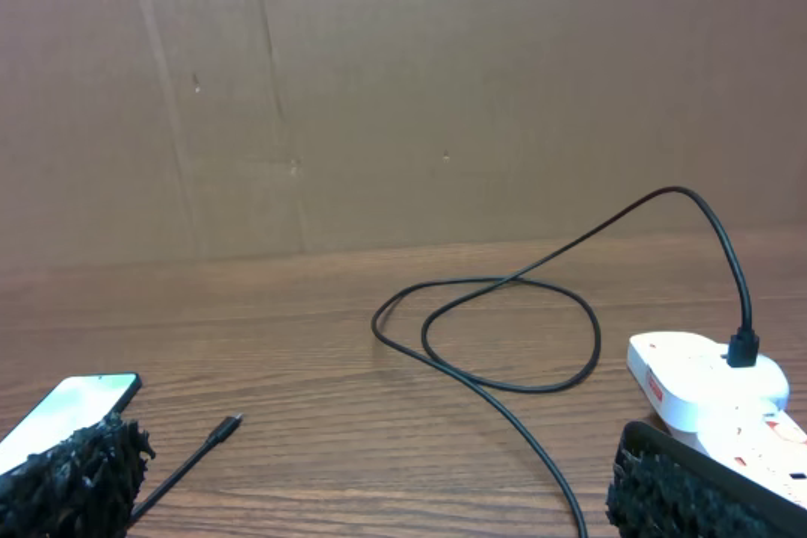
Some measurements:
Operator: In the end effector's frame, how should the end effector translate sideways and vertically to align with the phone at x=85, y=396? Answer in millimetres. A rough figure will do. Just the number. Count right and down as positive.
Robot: -252, 196
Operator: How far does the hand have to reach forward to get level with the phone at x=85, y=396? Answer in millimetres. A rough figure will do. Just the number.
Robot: 250
